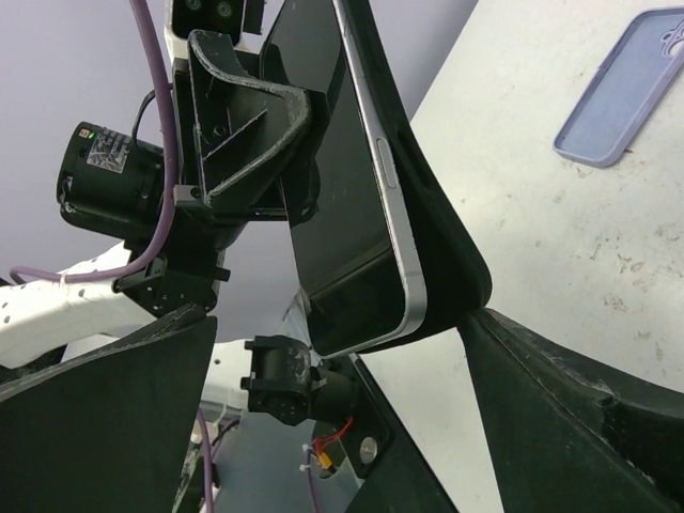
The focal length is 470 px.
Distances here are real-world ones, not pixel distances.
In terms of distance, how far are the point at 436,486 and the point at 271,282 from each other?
48.2cm

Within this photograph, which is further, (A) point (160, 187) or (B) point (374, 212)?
(A) point (160, 187)

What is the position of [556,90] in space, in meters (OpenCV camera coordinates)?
(0.235, -0.182, 0.502)

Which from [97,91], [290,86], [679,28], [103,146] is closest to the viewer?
[290,86]

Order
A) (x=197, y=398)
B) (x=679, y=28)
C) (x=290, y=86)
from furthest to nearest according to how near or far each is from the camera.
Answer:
(x=679, y=28) → (x=290, y=86) → (x=197, y=398)

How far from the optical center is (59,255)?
0.697m

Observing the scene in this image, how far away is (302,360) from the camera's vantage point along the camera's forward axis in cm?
54.2

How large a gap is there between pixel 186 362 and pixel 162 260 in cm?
23.1

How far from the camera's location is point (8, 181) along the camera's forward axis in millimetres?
637

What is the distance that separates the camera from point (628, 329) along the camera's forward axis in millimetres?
345

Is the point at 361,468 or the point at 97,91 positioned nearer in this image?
the point at 361,468

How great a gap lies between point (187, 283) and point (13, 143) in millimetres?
463

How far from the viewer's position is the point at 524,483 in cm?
10.2

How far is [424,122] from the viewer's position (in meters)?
0.713

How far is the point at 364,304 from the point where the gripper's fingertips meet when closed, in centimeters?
1.0

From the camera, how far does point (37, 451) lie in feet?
0.215

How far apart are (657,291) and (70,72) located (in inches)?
27.89

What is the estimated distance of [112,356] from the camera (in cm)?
9.6

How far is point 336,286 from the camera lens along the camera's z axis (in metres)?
0.170

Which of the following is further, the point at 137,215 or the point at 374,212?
the point at 137,215

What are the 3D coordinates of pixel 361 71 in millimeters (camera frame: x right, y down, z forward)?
(7, -61, 153)

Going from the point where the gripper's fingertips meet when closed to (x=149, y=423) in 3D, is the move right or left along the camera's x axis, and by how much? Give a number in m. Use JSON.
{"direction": "left", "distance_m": 0.041}

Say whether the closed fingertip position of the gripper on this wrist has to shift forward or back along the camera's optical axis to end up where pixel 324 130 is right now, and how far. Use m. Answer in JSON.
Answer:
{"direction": "forward", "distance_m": 0.022}

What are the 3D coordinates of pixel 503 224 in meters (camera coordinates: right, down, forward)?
(0.174, -0.034, 0.494)

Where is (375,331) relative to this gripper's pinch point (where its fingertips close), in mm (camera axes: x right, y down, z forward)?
(12, 6, -1)

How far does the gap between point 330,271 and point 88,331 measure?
32.5cm

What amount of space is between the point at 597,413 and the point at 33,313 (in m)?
0.441
